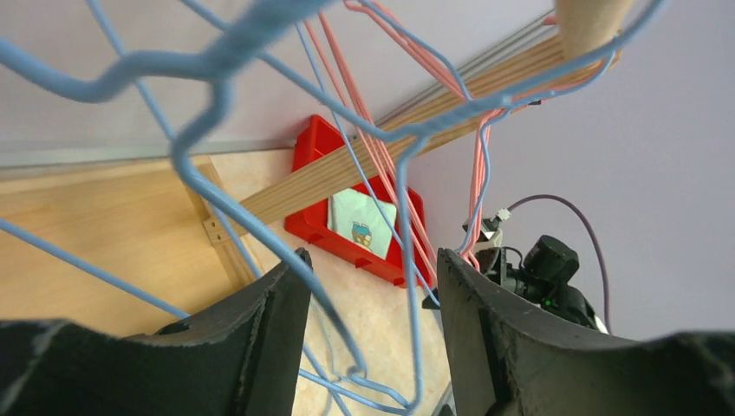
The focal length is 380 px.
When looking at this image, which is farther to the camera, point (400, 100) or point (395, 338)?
point (400, 100)

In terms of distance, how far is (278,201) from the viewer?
507 millimetres

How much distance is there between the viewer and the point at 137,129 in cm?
55.2

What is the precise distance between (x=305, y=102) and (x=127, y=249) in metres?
0.418

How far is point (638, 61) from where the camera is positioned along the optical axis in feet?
2.642

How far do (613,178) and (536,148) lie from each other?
0.597 feet

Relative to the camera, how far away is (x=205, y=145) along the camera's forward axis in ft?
2.209

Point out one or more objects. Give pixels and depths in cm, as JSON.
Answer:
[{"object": "small card", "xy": [363, 224], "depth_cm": 92.0}]

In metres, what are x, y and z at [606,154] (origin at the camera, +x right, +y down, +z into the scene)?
(0.540, -0.124, 0.862)

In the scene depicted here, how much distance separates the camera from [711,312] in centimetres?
82.3

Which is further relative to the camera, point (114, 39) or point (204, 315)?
point (114, 39)

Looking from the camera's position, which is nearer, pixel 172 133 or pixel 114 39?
pixel 114 39

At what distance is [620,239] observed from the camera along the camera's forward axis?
876 mm

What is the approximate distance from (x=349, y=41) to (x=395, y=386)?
70.3cm

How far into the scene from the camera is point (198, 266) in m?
0.562

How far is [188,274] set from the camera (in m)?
0.546

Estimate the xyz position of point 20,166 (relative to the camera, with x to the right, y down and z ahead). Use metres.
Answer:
(-0.423, -0.049, 0.443)

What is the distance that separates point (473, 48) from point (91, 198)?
800mm
